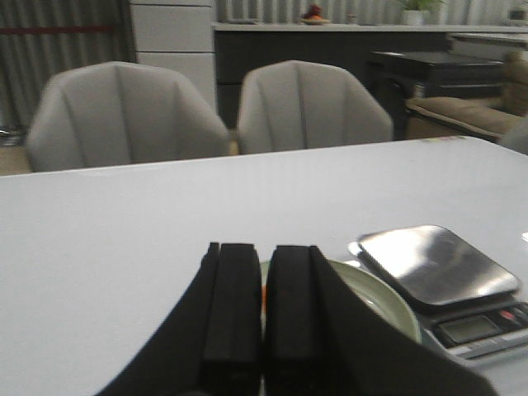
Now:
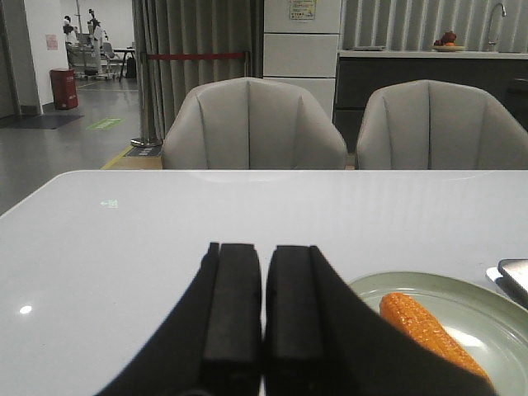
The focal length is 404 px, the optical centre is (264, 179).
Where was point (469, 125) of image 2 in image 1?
[334, 103]
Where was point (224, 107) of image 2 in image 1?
[94, 97]
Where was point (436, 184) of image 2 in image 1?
[308, 164]
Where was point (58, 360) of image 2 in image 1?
out of view
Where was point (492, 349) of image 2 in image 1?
hidden
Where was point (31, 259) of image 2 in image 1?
out of view
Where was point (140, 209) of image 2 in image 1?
[6, 227]
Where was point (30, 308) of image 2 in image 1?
out of view
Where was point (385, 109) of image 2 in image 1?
[260, 91]
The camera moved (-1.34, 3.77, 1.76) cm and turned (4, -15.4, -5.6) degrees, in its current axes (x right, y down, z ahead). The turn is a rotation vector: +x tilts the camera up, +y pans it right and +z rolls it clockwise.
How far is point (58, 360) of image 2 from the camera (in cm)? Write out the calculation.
In image 1: out of view, so can't triangulate
Depth ≈ 35.5 cm
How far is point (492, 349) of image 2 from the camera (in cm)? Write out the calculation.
In image 1: hidden, so can't triangulate
Depth ≈ 36.4 cm
